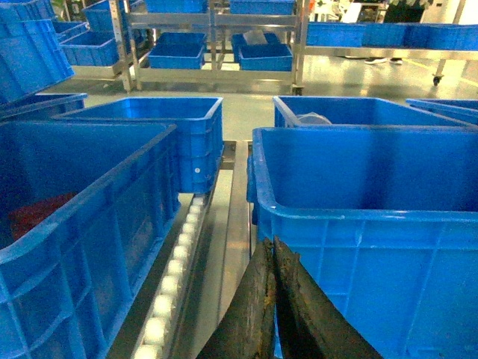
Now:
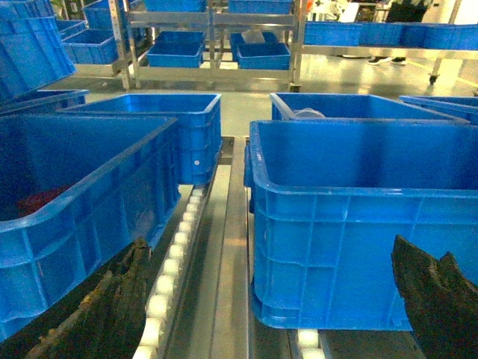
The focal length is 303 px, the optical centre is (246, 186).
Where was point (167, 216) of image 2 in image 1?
[166, 228]
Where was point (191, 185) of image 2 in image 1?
[191, 194]
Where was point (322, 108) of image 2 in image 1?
[326, 112]
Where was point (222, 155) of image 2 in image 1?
[223, 159]
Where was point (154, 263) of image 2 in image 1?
[151, 281]
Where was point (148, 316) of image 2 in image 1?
[143, 343]
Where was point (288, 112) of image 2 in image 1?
[292, 117]
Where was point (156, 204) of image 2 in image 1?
[154, 217]
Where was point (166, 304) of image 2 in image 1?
[164, 328]
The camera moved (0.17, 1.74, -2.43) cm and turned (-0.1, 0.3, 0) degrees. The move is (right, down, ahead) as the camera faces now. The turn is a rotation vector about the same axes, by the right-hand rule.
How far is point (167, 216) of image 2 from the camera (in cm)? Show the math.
Match in image 1: (166, 228)
Lens distortion: small
Corrected for the turn = (166, 228) rotated by (0.1, -0.3, 0) degrees = (164, 228)
Shift in y = 228 − 216 = 12 px
Pixels from centre = 228 − 186 = 42 px
Depth = (focal length × move down − pixels from centre × move ahead) / shift = (303 × 1.74 − 42 × (-2.43)) / 12 = (527.22 − (-102.06)) / 12 = 629.28 / 12 = 52.4 cm
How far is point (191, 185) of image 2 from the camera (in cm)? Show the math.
Match in image 1: (191, 194)
Lens distortion: small
Corrected for the turn = (191, 194) rotated by (0.1, -0.3, 0) degrees = (189, 193)
Shift in y = 193 − 185 = 8 px, too small to triangulate
Estimated depth ≈ 69.6 cm
